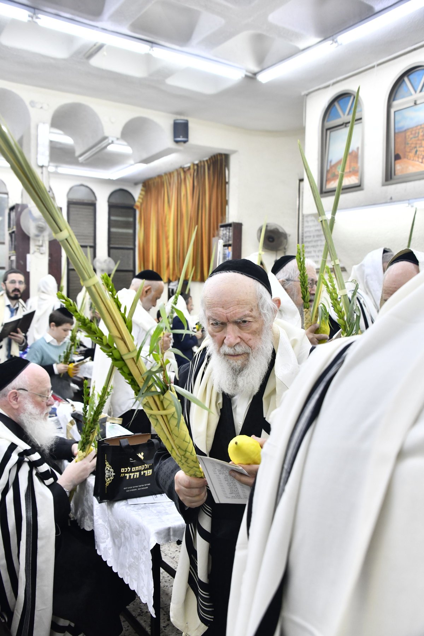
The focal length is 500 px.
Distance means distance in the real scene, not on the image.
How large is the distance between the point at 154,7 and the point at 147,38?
0.37m

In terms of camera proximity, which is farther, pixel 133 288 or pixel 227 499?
pixel 133 288

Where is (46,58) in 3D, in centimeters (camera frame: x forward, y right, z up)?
(624, -207, 325)

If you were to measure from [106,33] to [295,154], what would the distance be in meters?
4.45

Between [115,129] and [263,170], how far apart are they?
275 cm

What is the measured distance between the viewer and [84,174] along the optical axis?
39.5ft

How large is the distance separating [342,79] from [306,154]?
3.60 ft

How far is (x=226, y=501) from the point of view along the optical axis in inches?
51.2

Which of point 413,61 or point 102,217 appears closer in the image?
point 413,61

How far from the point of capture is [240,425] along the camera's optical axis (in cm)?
157

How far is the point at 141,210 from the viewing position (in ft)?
41.1

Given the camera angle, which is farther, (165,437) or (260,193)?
(260,193)

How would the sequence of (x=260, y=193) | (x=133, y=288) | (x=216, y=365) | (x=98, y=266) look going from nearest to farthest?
(x=216, y=365) < (x=133, y=288) < (x=260, y=193) < (x=98, y=266)

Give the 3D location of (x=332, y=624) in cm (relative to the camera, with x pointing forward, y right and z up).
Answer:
(63, 15, -39)

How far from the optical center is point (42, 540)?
6.60 feet

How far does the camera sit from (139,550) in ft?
6.31

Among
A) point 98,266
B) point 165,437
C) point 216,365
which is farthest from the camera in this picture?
point 98,266

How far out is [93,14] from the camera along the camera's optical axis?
17.6 ft

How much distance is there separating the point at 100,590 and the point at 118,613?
0.14 m

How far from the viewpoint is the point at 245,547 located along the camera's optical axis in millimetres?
771

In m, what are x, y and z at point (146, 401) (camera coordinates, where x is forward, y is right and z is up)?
(1.12, -0.15, -0.19)

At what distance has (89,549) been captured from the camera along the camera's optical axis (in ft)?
7.26

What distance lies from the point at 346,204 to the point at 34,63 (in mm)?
4407
